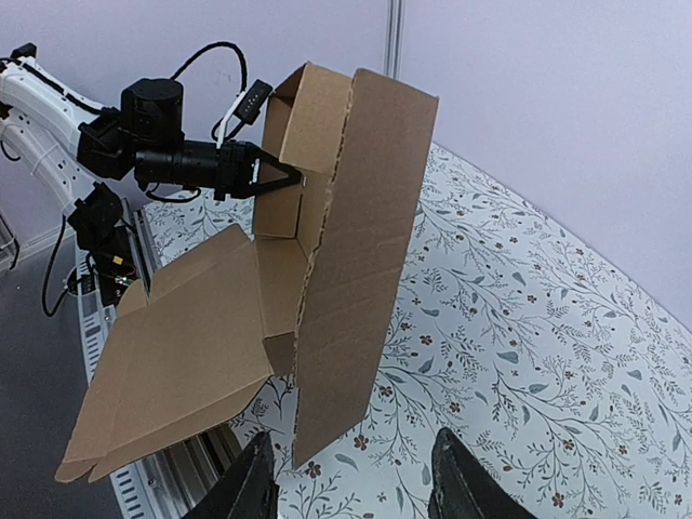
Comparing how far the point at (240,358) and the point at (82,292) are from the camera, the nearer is the point at (240,358).
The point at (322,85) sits 18.2 cm from the camera.
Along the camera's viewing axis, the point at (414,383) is 44.1 cm out.
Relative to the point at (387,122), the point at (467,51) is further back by 51.3 cm.
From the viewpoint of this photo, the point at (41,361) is 42.0 cm away.
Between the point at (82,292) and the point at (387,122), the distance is 59.8 cm.
